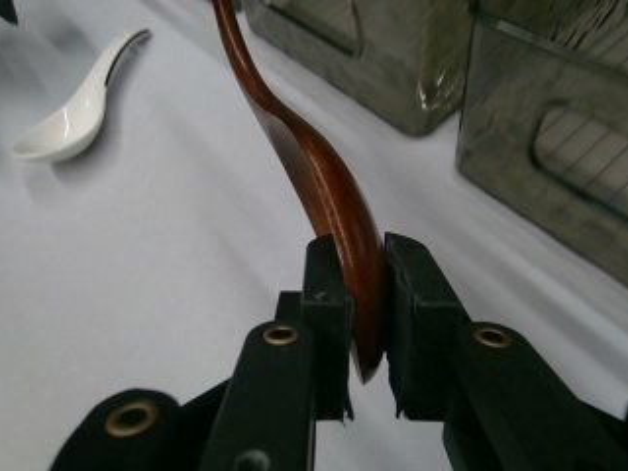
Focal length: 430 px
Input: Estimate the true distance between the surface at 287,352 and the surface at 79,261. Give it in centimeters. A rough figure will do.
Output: approx. 18 centimeters
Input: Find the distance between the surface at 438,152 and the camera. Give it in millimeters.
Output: approx. 197 millimeters
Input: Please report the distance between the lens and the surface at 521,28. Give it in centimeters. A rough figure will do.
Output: approx. 12 centimeters
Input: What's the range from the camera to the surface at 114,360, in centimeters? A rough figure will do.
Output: approx. 17 centimeters
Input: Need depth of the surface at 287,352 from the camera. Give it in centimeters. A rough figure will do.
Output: approx. 6 centimeters
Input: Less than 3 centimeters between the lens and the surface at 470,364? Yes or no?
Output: no
